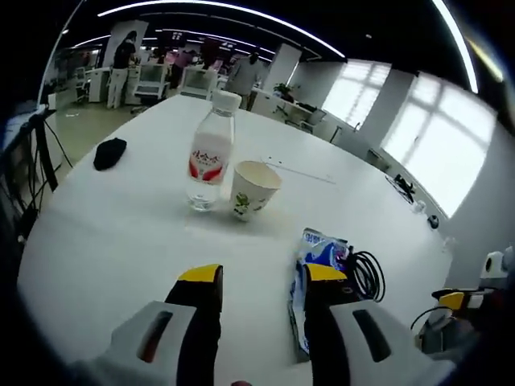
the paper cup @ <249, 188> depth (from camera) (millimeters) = 229
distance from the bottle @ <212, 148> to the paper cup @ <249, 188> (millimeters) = 75
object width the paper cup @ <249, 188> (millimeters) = 59
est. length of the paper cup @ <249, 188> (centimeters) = 9.0
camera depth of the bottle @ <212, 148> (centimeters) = 18.8
